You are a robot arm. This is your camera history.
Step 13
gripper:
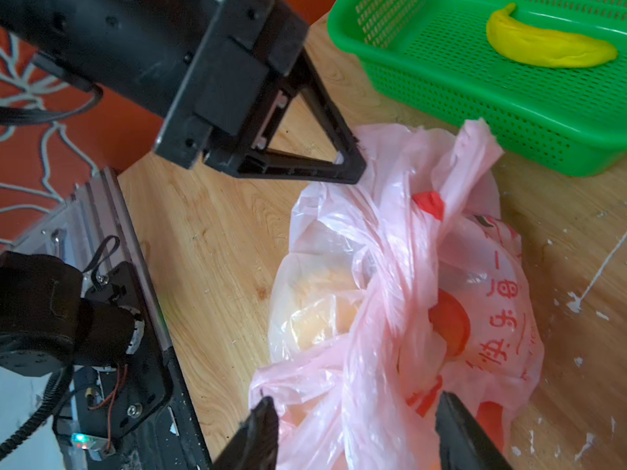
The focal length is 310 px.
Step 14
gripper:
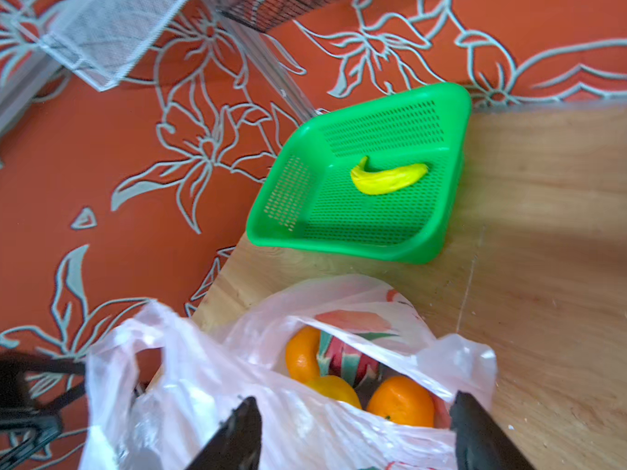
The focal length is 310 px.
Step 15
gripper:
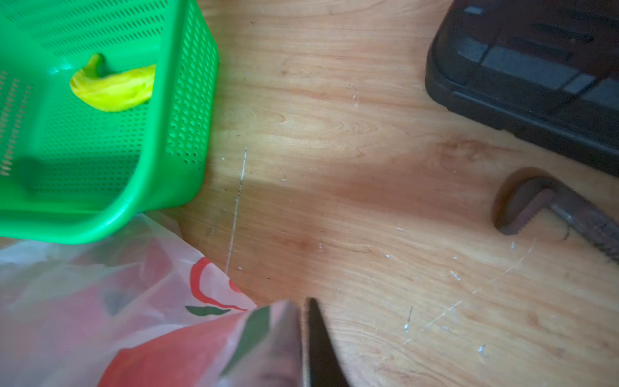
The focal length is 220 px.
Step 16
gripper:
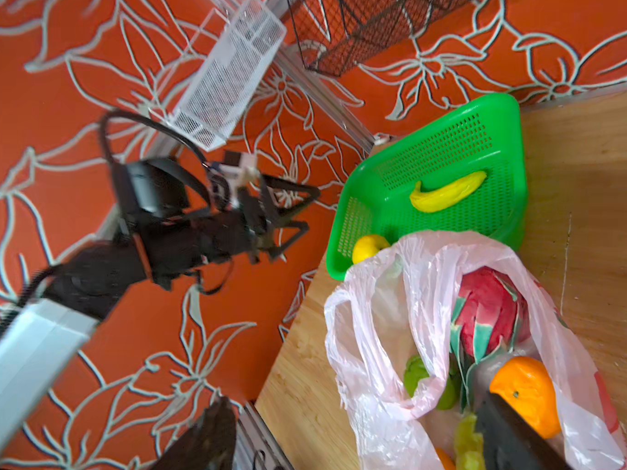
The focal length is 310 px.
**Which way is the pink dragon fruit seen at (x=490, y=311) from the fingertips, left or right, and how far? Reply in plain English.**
The horizontal offset in the image from the tool tip to the pink dragon fruit seen at (x=490, y=311) is 15.7 cm to the right.

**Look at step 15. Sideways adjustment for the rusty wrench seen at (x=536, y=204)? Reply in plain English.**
To be in line with the rusty wrench seen at (x=536, y=204), the fingertips should slide 17.1 cm to the right.

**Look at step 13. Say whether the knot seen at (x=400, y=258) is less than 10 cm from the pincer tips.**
yes

